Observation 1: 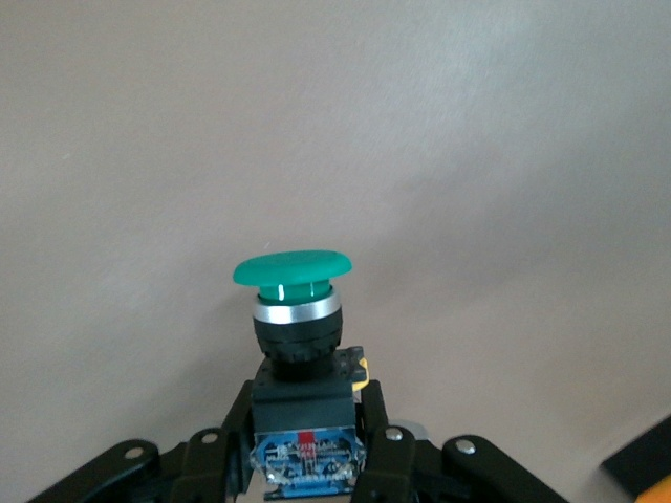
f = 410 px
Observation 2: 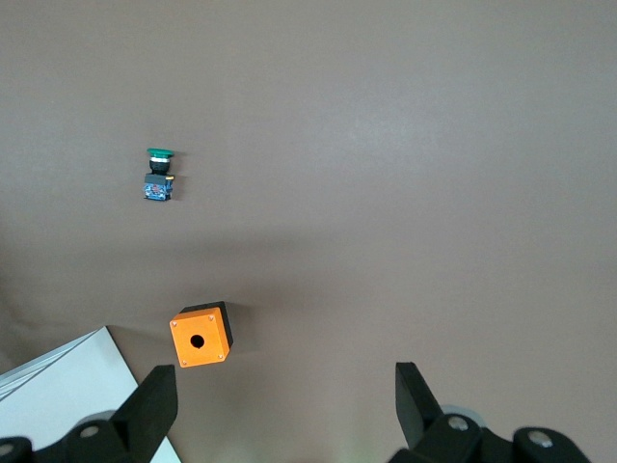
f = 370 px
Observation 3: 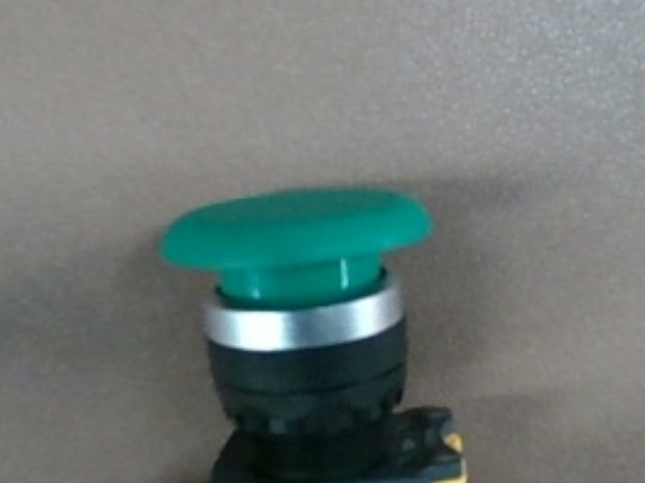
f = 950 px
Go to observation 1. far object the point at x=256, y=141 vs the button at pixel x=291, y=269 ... the point at x=256, y=141
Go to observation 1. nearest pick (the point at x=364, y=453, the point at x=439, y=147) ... the point at x=364, y=453
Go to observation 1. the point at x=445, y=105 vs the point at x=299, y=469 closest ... the point at x=299, y=469
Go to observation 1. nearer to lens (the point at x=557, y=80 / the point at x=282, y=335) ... the point at x=282, y=335
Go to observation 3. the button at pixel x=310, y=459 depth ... 0.135 m
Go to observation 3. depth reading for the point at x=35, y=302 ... 0.161 m
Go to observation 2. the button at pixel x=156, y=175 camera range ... 0.569 m
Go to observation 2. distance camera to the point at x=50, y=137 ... 0.591 m
